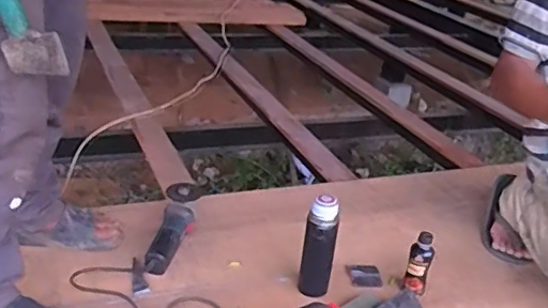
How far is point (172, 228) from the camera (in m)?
1.340
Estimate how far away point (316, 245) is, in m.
1.218
